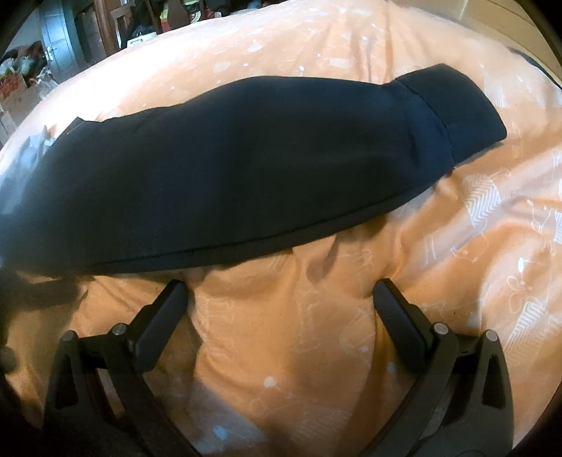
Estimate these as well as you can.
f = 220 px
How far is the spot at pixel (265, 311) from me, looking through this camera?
9.3 cm
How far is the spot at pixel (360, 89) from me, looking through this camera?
12.9 cm
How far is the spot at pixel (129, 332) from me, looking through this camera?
6.1 cm
